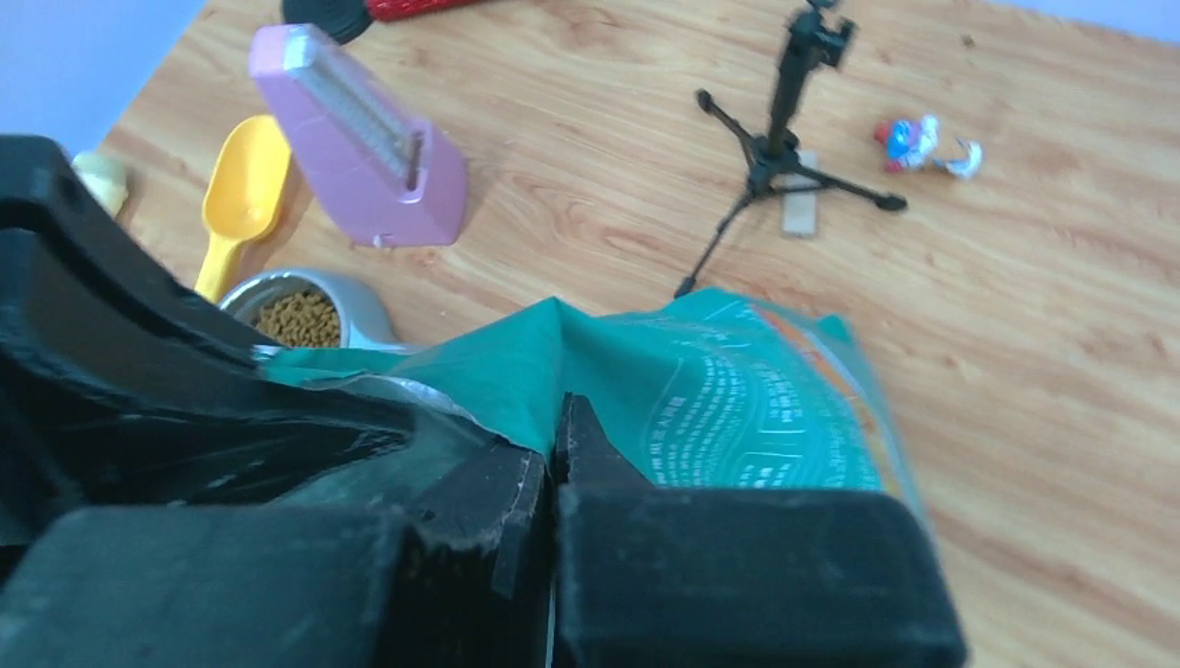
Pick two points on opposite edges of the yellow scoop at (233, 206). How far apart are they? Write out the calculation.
True size ≈ 6.4 cm
Edge pixels: (204, 198), (276, 220)
Size in the image = √((276 - 204)² + (220 - 198)²) = 75 px
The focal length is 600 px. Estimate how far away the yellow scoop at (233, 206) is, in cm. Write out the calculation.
Distance from the camera = focal length · true size / size in the image = 600 · 6.4 / 75 = 51.2 cm
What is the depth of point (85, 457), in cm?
12.1
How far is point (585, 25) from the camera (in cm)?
58.5
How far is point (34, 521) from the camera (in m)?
0.110
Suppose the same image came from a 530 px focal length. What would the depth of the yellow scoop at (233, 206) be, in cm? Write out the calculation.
Distance from the camera = focal length · true size / size in the image = 530 · 6.4 / 75 = 45.2 cm
